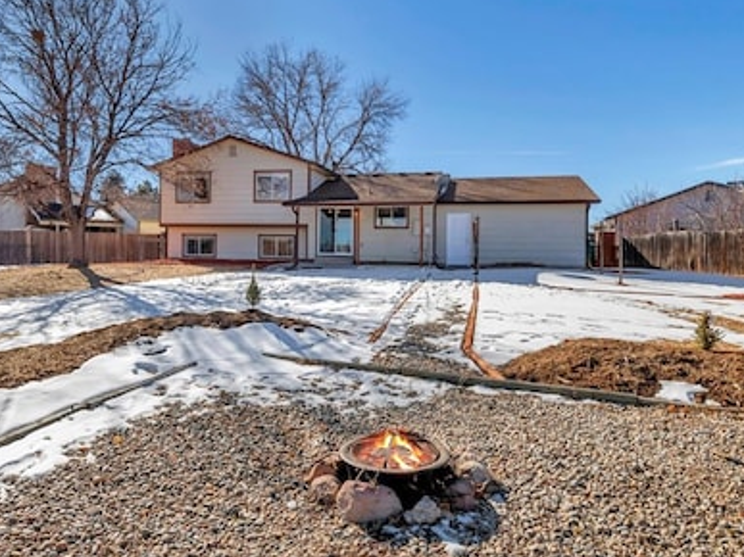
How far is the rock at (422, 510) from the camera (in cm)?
257.2
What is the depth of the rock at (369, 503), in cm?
260.7
